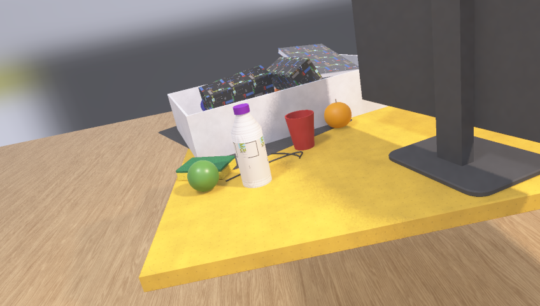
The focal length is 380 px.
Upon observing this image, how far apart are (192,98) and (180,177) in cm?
48.8

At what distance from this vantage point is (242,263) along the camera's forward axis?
1.748ft

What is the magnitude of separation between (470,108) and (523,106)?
0.082 meters

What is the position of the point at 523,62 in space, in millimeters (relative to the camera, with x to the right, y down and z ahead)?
(337, -120, 502)

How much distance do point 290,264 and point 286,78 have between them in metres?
1.014

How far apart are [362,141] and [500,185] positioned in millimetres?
326

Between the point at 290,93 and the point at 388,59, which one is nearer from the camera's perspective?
the point at 388,59

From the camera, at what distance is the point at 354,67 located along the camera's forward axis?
113.0cm

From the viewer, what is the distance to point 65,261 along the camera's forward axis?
7.014 feet

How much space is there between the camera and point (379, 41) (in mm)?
773

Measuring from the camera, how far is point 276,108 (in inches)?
36.72

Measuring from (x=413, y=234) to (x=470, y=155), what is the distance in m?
0.189

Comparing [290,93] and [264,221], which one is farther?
[290,93]

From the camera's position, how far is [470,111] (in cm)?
59.8

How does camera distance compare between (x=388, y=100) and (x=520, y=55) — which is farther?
(x=388, y=100)

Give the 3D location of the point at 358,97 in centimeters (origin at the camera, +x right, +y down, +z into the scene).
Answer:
(23.5, -14.7, 100.8)

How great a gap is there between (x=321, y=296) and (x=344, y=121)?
0.870 metres

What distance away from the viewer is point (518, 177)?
559 mm

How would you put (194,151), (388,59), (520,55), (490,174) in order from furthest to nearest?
(194,151)
(388,59)
(490,174)
(520,55)

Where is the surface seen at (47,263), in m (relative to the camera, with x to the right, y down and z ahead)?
(-1.266, 0.628, 2.150)

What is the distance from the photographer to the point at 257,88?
107.4 cm

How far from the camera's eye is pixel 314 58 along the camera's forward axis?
118.6 cm

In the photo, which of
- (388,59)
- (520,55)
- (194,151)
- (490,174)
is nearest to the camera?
(520,55)
